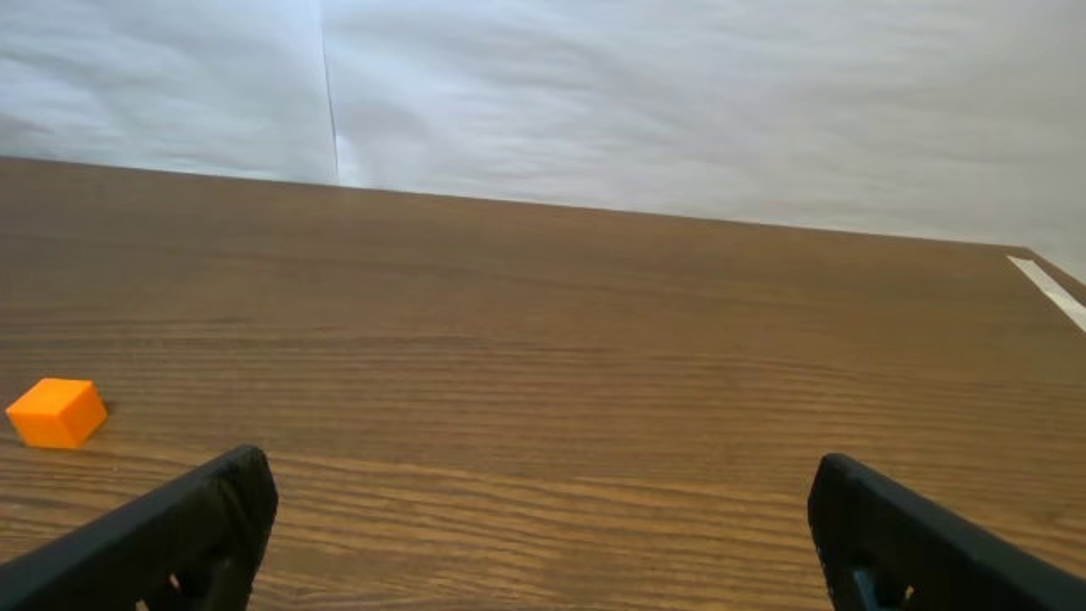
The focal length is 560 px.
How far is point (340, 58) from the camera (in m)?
0.555
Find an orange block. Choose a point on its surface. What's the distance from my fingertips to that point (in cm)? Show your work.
Where the fingertips would meet: at (542, 482), depth ≈ 9.9 cm
Orange block: at (58, 413), depth ≈ 28.6 cm
Forward = object depth - fingertip depth = 28.6 - 9.9 = 18.7 cm
Right of the fingertips ≈ -25.1 cm
Down from the fingertips ≈ 2.2 cm
Total distance = √(forward² + right² + down²) = √(18.7² + (-25.1)² + 2.2²) = 31.4 cm
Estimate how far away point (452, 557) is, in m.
0.267
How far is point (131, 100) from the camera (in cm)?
58.7
